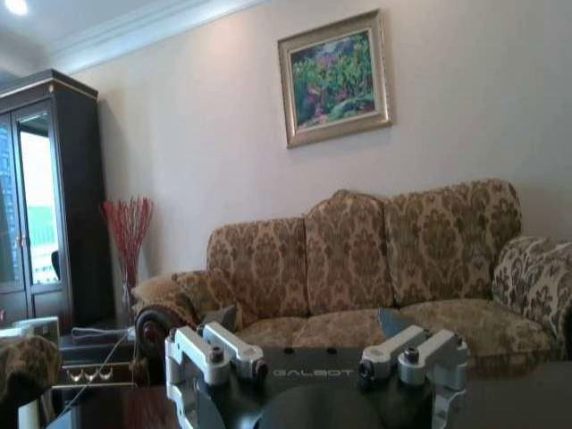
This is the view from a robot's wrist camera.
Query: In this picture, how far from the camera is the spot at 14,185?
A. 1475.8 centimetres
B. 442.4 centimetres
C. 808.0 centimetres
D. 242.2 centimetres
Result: D
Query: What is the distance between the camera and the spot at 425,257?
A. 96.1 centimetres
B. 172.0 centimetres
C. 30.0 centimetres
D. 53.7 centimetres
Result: B
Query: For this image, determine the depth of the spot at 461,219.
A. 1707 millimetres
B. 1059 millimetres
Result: A
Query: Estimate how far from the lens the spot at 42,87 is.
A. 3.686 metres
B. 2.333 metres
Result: B
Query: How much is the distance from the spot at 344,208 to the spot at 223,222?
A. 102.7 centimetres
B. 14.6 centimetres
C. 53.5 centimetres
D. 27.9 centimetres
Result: A
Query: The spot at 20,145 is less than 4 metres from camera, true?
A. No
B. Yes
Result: B
